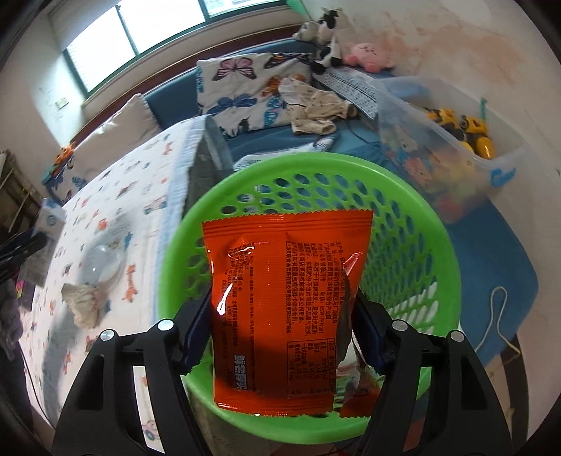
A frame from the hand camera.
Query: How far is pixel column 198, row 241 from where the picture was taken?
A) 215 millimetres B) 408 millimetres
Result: A)
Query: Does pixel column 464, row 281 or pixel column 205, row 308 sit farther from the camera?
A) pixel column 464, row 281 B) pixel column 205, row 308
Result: A)
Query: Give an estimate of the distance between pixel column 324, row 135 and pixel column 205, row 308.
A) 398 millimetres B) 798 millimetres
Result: B)
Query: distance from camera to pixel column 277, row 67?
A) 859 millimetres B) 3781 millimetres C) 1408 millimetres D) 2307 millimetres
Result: A)
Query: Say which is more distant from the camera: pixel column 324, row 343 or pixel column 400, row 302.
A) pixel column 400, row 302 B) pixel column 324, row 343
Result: A)
